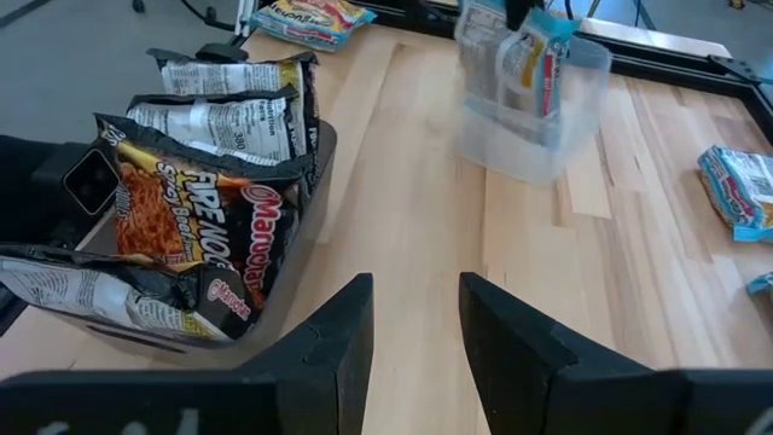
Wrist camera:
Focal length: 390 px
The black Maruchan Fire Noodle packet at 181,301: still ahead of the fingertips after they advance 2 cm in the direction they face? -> yes
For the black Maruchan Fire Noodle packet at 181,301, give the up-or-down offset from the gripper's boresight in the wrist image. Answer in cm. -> down by 3.9 cm
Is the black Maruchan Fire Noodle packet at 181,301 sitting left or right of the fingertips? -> left
